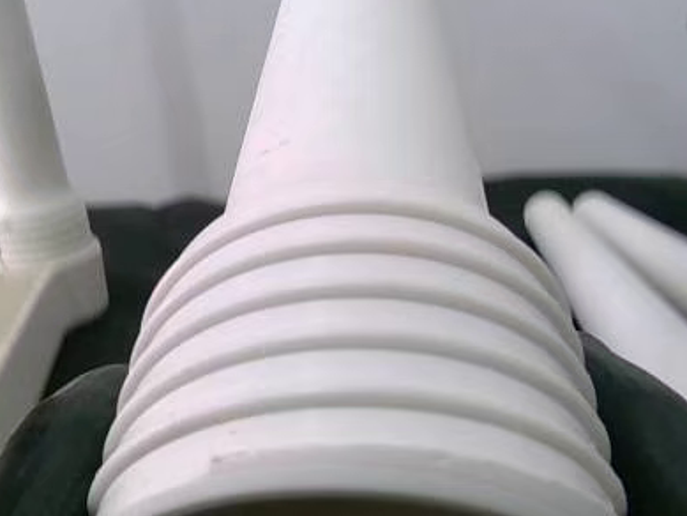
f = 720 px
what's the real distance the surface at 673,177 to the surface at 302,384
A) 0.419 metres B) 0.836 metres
A) 0.419 metres
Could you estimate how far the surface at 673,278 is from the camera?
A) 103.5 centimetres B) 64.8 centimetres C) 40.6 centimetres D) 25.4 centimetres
D) 25.4 centimetres
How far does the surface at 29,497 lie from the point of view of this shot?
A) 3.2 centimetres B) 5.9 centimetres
B) 5.9 centimetres
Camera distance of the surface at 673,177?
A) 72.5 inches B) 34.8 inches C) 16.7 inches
C) 16.7 inches
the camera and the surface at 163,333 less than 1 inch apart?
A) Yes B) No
B) No
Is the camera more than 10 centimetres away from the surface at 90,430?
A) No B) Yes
A) No
